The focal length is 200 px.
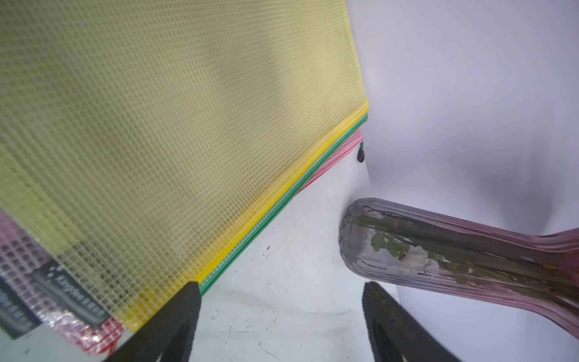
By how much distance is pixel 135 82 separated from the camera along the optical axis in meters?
0.11

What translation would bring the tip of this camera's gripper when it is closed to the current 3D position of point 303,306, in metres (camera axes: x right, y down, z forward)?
(0.019, 0.082, 0.129)

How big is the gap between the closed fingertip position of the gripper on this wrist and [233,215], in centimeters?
7.5

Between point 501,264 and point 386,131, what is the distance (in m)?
0.20

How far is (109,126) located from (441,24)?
0.32 meters

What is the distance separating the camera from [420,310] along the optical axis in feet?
1.64

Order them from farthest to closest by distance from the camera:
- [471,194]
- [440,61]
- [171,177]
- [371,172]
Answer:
[371,172]
[471,194]
[440,61]
[171,177]

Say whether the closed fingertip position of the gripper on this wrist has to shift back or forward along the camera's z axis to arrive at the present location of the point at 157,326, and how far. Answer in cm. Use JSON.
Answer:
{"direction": "back", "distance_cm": 2.8}

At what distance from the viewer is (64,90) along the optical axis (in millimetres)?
90

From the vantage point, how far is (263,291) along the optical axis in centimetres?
18.3

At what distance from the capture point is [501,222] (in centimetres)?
28.6

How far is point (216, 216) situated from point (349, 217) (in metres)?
0.19

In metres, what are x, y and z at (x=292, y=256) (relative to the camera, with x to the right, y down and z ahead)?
(0.006, 0.076, 0.209)

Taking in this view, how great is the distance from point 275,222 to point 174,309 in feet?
0.40

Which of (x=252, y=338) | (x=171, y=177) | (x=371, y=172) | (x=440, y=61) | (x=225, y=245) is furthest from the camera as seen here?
(x=371, y=172)

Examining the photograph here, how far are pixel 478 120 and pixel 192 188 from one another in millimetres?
326

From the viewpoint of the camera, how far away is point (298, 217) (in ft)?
0.71

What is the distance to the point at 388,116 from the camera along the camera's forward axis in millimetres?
304

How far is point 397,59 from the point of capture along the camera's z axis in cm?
26.1

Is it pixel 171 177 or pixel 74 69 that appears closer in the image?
pixel 74 69

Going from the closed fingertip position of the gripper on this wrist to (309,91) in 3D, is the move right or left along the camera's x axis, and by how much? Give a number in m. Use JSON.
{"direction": "right", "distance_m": 0.024}

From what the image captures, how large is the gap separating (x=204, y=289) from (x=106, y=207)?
0.244ft

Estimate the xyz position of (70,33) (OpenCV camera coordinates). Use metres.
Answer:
(-0.098, -0.062, 0.092)

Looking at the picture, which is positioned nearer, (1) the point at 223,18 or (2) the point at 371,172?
(1) the point at 223,18

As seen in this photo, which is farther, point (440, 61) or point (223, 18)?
point (440, 61)

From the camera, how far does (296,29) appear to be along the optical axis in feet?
0.63

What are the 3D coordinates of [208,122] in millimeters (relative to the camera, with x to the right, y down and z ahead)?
(-54, -36, 140)
